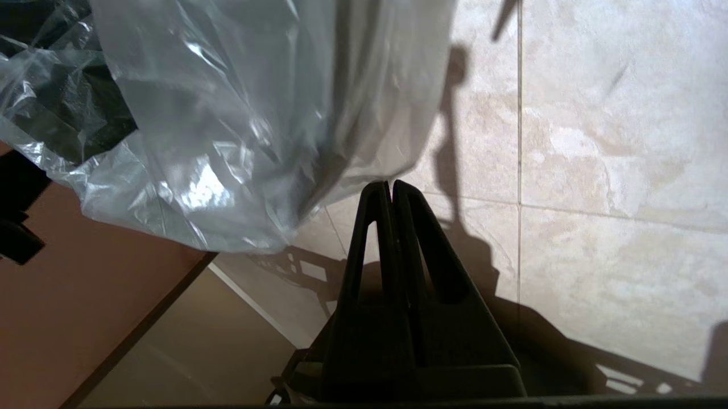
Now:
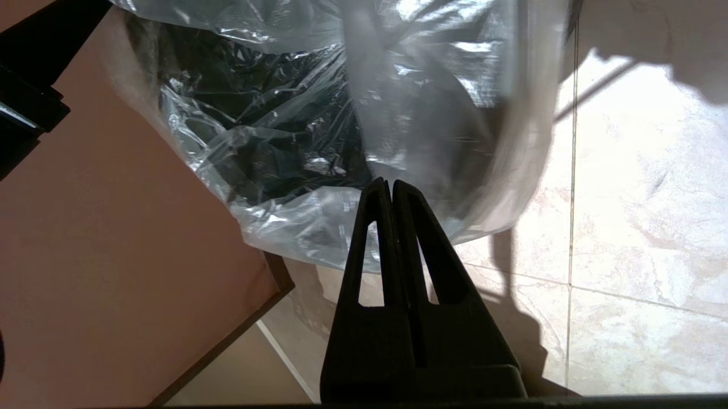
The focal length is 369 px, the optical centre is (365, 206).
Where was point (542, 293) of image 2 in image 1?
[491, 215]
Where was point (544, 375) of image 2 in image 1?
[496, 293]
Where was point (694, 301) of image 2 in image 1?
[646, 209]
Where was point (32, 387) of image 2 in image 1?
out of view
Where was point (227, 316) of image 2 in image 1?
[166, 271]
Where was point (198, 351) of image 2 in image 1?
[139, 312]
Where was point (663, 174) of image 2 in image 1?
[623, 66]
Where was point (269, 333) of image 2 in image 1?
[224, 275]
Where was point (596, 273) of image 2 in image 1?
[547, 189]
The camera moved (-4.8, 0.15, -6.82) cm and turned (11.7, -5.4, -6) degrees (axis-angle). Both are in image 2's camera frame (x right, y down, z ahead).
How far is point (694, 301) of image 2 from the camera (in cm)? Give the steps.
Same point in image 1: (646, 209)
Lens distortion: small
Corrected for the turn = (646, 209) rotated by (-11.7, 5.4, 6) degrees = (710, 324)
Disparity in y = 324 - 301 = 23 px
Pixels from centre = 324 - 206 = 118 px
Depth = (focal length * move down - pixels from centre * move ahead) / disparity = (369 * 0.15 - 118 * (-6.82)) / 23 = (55.35 - (-804.76)) / 23 = 860.11 / 23 = 37.4 cm
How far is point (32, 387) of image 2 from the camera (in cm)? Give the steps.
Same point in image 1: out of view, so can't triangulate
Depth: about 55.3 cm
